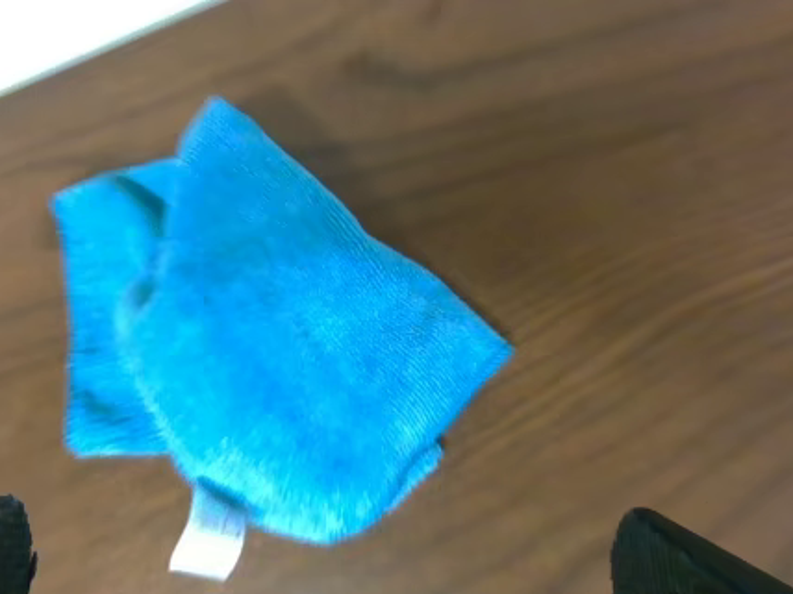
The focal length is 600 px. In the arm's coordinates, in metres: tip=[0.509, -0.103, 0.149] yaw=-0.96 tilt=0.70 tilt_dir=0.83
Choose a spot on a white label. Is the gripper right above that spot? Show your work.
White label: pixel (208, 546)
Spot straight below the gripper: (382, 515)
Error right in the picture: about -0.058 m
Error up in the picture: about -0.011 m
Picture right, in the arm's axes = (cos(yaw), sin(yaw)) = (cos(-0.96), sin(-0.96)) = (0.574, -0.819)
Picture up, in the arm's axes = (-sin(yaw), cos(yaw)) = (0.819, 0.574)
Move = error right * picture right + error up * picture up = -0.058 * (0.574, -0.819) + (-0.011) * (0.819, 0.574) = (-0.042, 0.041) m
New position = tip + move = (0.509, -0.103) + (-0.042, 0.041) = (0.467, -0.062) m
Distance to move = sqrt((-0.042)^2 + 0.041^2) = 0.059 m
Lined up (within 0.02 m)? 0.059 >= 0.02, so no
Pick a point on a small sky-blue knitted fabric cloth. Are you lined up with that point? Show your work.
Small sky-blue knitted fabric cloth: pixel (282, 359)
Spot straight below the gripper: (382, 515)
Error right in the picture: about -0.033 m
Error up in the picture: about 0.055 m
Picture right, in the arm's axes = (cos(yaw), sin(yaw)) = (cos(-0.96), sin(-0.96)) = (0.574, -0.819)
Picture up, in the arm's axes = (-sin(yaw), cos(yaw)) = (0.819, 0.574)
Move = error right * picture right + error up * picture up = -0.033 * (0.574, -0.819) + 0.055 * (0.819, 0.574) = (0.026, 0.059) m
New position = tip + move = (0.509, -0.103) + (0.026, 0.059) = (0.535, -0.044) m
Distance to move = sqrt(0.026^2 + 0.059^2) = 0.064 m
Lined up (within 0.02 m)? 0.064 >= 0.02, so no
